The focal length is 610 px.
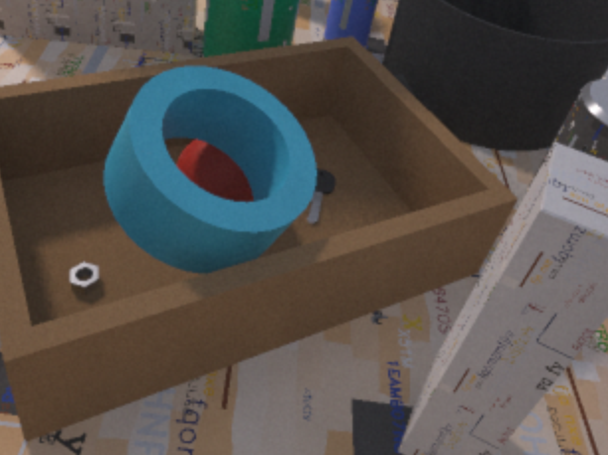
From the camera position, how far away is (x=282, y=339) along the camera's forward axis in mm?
375

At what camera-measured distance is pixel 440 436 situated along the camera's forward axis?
0.326 m

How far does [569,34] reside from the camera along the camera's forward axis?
0.611 meters

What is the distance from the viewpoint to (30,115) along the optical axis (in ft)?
1.297

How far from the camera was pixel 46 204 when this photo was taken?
0.418 metres

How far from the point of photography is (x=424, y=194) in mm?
454

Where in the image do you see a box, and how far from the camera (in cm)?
(533, 309), 24.6 cm

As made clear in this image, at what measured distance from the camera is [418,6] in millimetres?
508

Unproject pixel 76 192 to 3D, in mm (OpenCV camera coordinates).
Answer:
(-162, -25, 429)

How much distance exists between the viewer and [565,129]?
449 millimetres

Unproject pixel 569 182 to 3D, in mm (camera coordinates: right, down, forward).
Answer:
(96, -17, 228)
